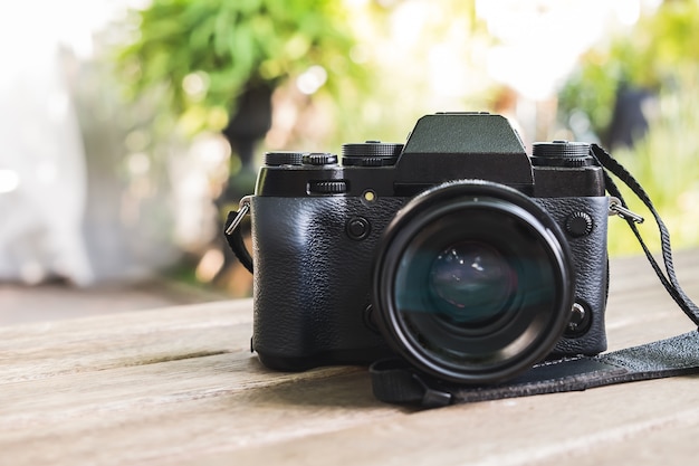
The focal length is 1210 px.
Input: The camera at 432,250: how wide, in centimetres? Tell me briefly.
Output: Around 12.6 cm across.
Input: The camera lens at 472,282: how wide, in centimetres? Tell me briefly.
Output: Around 6.8 cm across.
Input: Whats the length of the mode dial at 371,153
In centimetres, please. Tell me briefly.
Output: Best guess, 2.2 cm.
